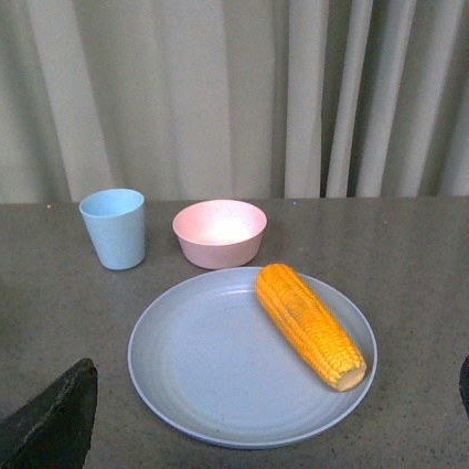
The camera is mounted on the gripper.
Question: Measure the gap from the fingertips to the corn.
Answer: About 314mm.

Question: how far do I still have to push forward to be even with the plate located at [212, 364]
Answer: About 236mm.

Question: Check whether the plate lies right of the TCP. Answer yes or no.
Answer: No.

